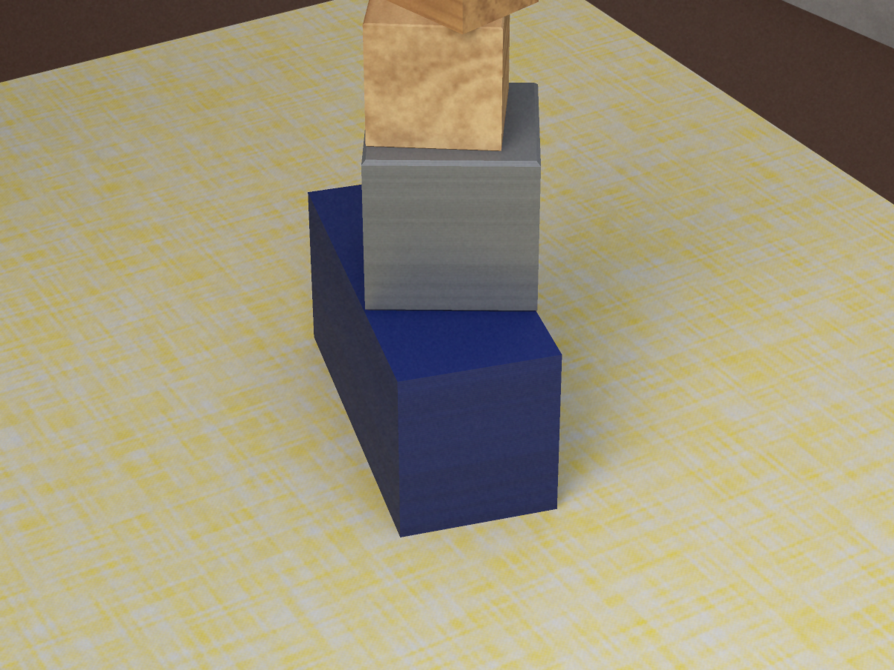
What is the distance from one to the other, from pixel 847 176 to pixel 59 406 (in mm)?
297

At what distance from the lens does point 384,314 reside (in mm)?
617

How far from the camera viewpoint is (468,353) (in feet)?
1.972

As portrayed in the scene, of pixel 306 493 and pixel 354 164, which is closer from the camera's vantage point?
pixel 306 493

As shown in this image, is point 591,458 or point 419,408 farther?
point 591,458

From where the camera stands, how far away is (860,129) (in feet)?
8.785

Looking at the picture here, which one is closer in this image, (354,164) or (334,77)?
(354,164)

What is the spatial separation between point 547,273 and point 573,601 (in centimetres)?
16.7

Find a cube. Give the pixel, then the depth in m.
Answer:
(433, 81), 0.586 m

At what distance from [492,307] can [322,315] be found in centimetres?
8.3

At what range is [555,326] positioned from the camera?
70.9cm

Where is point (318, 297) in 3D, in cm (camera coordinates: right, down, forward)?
(-4.0, -1.2, 68.5)

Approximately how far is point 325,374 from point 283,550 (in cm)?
8.7

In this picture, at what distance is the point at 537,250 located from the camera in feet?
1.988

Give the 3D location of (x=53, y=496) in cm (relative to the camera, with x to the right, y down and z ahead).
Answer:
(-11.3, 4.6, 63.6)

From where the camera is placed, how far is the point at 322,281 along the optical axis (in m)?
0.675

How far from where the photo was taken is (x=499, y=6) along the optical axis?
1.897 ft

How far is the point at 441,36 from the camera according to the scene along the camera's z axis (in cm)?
57.8
